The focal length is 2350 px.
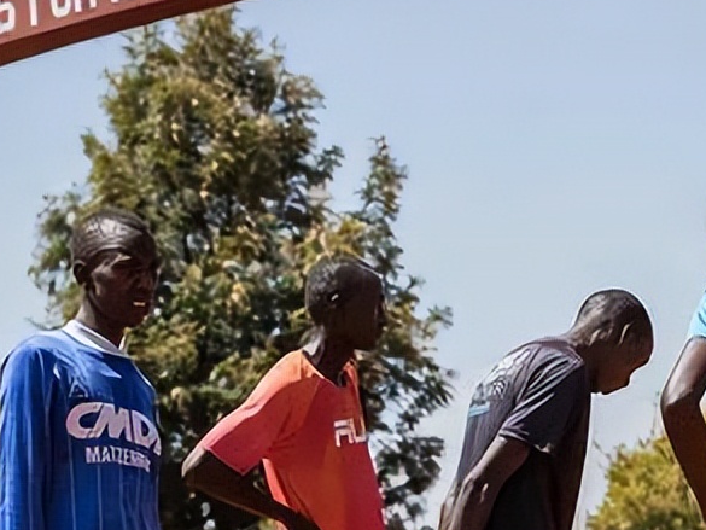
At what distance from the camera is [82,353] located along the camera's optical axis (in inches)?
228

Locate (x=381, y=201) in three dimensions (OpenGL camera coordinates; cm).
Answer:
(33, 72, -2659)

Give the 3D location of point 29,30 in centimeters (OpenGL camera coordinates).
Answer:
(-231, 168, -1701)

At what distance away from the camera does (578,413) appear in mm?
5768

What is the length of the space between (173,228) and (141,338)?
65.6 inches

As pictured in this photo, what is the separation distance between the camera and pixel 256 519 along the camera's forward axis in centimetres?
2641

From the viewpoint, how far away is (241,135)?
27.0m

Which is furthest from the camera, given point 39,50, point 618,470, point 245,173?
point 245,173

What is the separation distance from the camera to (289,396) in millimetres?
6786

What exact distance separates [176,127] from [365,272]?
799 inches

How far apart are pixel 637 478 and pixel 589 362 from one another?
15641 mm

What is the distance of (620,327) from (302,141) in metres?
21.7

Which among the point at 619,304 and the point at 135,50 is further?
the point at 135,50

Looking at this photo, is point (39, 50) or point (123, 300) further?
point (39, 50)

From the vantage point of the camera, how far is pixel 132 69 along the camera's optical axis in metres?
27.8

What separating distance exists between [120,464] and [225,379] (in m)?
19.9

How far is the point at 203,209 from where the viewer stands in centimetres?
2738

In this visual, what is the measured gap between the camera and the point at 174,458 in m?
26.2

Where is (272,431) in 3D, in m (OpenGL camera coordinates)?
(-0.23, -0.48, -6.77)

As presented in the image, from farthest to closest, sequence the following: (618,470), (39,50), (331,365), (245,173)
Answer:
(245,173)
(618,470)
(39,50)
(331,365)

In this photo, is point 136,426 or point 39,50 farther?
point 39,50

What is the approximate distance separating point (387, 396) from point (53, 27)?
32.8 feet

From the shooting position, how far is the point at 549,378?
225 inches
